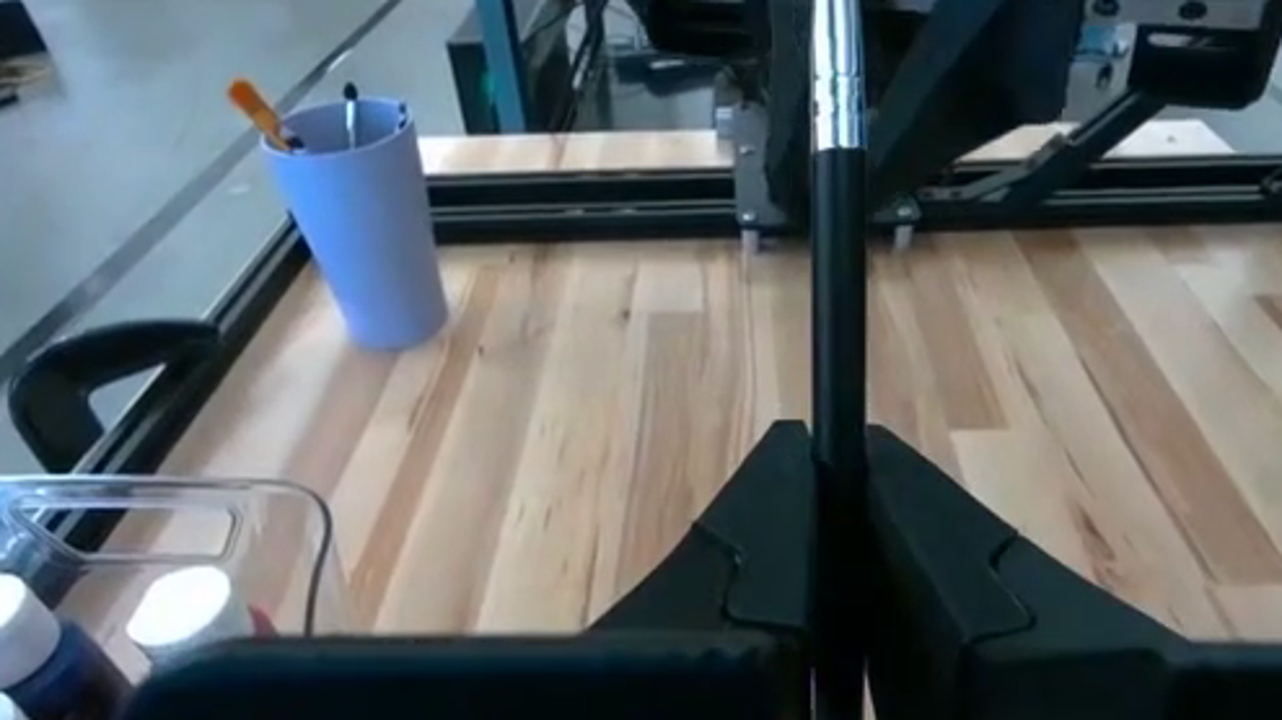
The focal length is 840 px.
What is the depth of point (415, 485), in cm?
41.5
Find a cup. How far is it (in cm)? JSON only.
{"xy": [376, 226], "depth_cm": 45.3}
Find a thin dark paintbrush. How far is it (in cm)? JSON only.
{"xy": [830, 172], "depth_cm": 9.1}
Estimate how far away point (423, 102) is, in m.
2.954
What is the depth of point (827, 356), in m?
0.092
